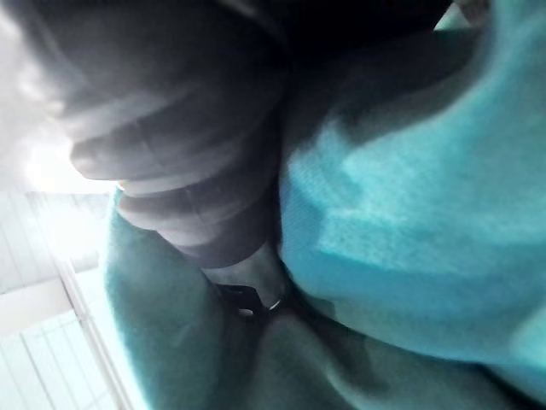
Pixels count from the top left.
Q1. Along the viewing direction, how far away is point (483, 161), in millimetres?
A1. 41 millimetres

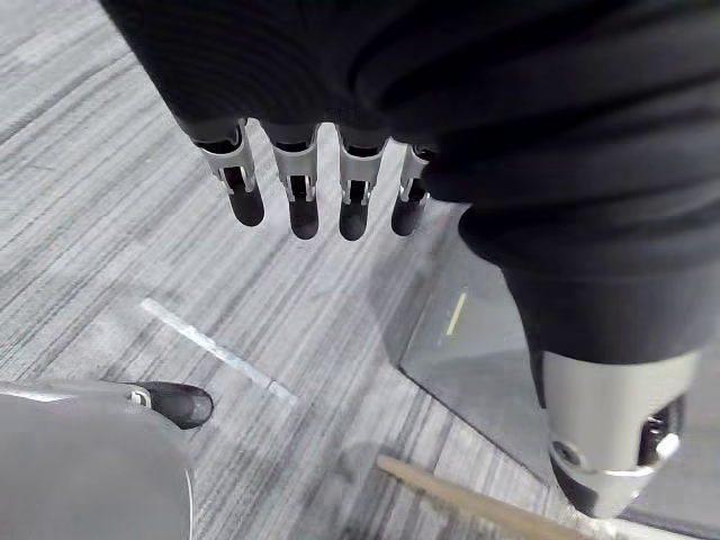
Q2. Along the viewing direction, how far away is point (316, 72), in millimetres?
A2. 65 millimetres

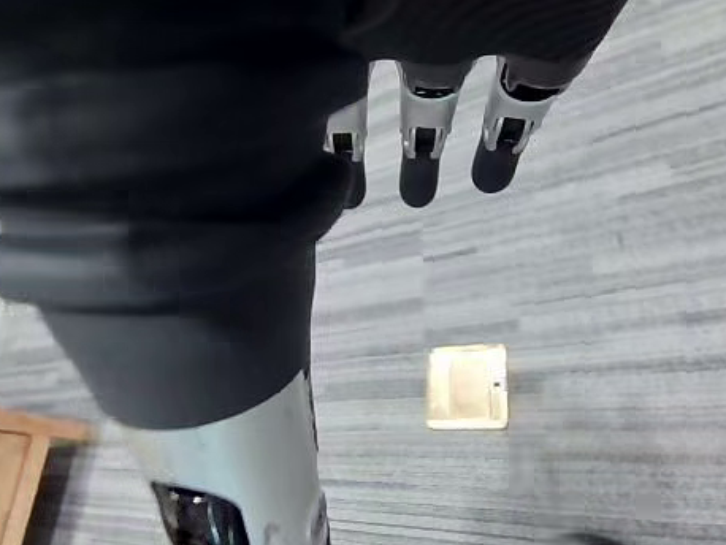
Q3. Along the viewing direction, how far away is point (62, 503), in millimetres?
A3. 1058 millimetres

